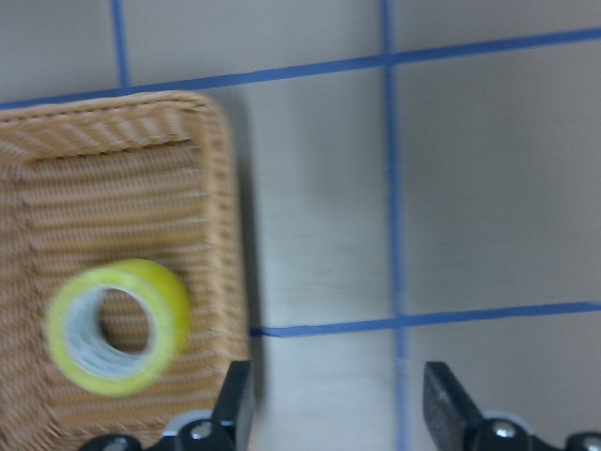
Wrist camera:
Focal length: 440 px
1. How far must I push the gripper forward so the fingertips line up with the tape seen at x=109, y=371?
20.6 centimetres more.
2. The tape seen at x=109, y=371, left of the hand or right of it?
Left, I think.
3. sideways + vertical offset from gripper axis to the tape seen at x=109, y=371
It's 18.2 centimetres left and 9.2 centimetres down in the gripper's frame.
